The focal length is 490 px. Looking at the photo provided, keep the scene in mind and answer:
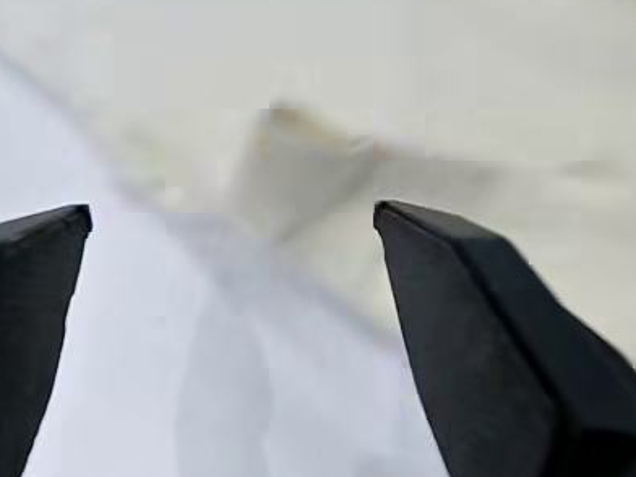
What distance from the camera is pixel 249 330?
0.482ft

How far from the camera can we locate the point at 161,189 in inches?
6.76

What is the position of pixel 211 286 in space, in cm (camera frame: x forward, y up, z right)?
(15.3, -1.5, -3.4)

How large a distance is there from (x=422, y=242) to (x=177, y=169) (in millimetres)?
120

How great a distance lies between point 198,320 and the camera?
0.148 m

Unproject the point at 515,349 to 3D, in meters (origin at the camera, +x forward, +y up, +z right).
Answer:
(0.060, -0.013, 0.023)

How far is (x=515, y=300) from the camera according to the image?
64 millimetres

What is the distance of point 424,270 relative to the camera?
0.265ft

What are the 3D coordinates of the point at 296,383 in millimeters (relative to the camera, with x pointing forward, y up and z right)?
(139, -40, -6)

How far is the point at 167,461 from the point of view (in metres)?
0.128

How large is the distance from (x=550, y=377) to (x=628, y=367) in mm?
10

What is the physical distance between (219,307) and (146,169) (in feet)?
0.208

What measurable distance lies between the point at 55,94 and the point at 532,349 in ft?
0.697

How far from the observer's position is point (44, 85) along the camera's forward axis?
20.5 centimetres

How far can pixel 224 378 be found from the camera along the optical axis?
14.0 cm

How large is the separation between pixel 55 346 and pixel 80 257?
20 mm

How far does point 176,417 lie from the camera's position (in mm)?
134
